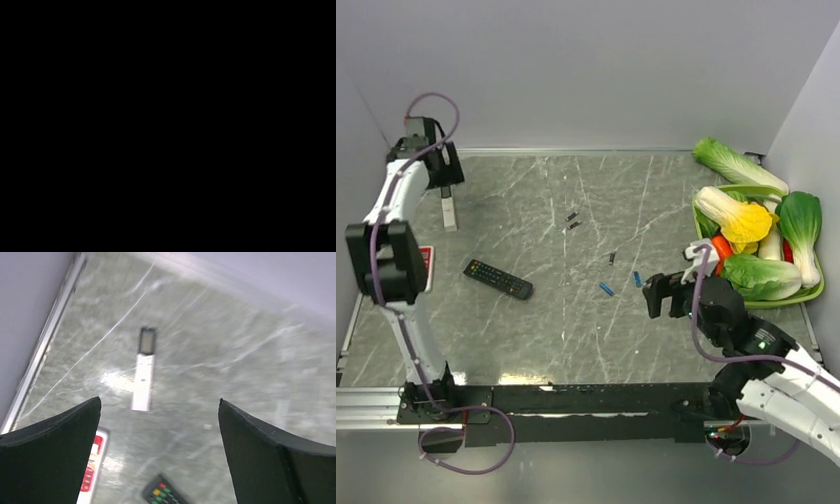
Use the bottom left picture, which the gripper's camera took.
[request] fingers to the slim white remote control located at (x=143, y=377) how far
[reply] Roughly 220 mm.
